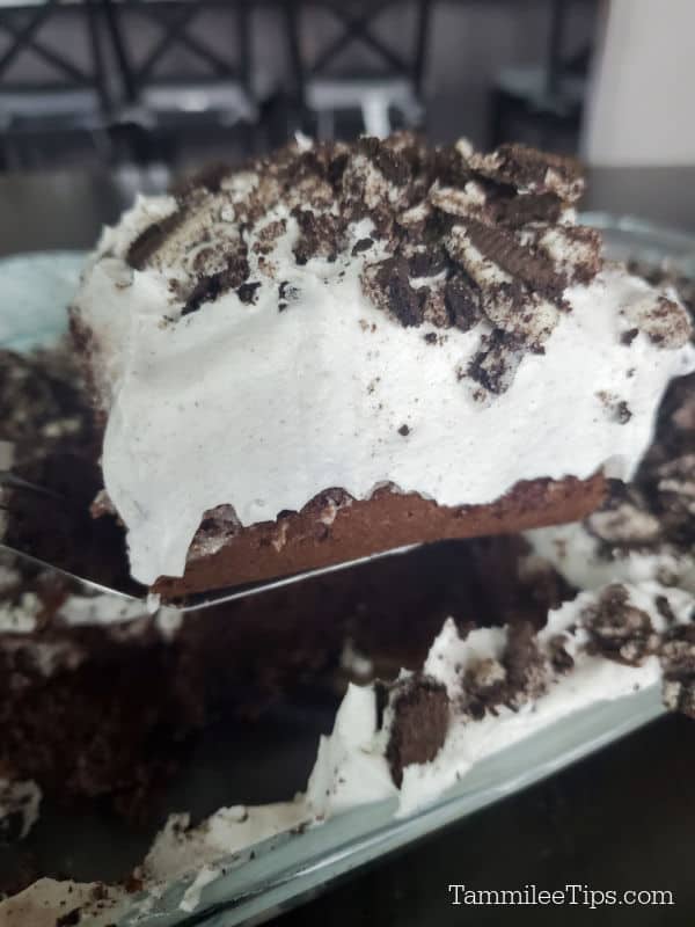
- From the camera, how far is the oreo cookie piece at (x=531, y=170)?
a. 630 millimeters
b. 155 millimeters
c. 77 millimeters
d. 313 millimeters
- b. 155 millimeters
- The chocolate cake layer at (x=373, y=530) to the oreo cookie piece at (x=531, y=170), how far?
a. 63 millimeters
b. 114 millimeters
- a. 63 millimeters
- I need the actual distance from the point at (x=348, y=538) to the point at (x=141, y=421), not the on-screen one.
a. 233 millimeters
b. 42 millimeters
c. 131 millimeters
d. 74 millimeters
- b. 42 millimeters
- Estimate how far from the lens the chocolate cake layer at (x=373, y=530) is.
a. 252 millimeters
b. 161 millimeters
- b. 161 millimeters
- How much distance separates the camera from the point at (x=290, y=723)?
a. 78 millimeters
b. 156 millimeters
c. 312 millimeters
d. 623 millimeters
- b. 156 millimeters
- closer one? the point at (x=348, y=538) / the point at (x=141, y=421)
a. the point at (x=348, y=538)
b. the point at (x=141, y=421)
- b. the point at (x=141, y=421)
